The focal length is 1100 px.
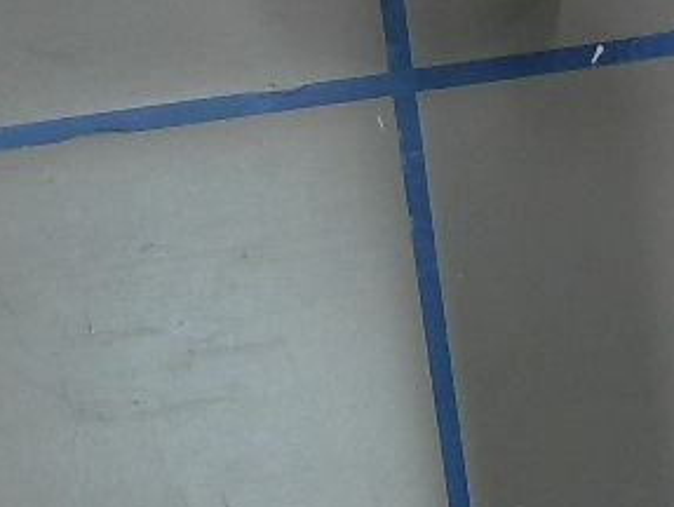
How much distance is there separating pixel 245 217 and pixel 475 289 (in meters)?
0.104

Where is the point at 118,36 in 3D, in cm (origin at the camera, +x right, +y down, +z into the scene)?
(-9.0, -9.0, 46.6)

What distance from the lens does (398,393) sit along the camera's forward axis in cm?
48.7

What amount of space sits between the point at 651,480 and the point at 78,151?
0.956ft

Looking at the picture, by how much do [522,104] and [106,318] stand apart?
7.96 inches

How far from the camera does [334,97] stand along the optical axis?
1.531 ft

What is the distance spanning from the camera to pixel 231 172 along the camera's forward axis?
1.555ft

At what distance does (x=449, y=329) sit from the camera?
481mm

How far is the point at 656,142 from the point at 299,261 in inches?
6.36

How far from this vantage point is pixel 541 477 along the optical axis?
1.609 ft

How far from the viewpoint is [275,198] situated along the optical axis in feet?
1.558

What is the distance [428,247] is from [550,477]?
0.393 feet

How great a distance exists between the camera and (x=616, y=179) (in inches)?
18.36

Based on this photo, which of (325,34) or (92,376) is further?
(92,376)

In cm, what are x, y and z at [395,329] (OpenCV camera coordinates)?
(2.6, 3.4, 48.2)

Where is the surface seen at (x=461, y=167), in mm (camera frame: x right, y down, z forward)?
(53, -37, 469)

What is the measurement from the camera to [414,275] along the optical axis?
478 millimetres

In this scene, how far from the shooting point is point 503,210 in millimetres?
471

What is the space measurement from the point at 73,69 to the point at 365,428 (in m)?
0.198
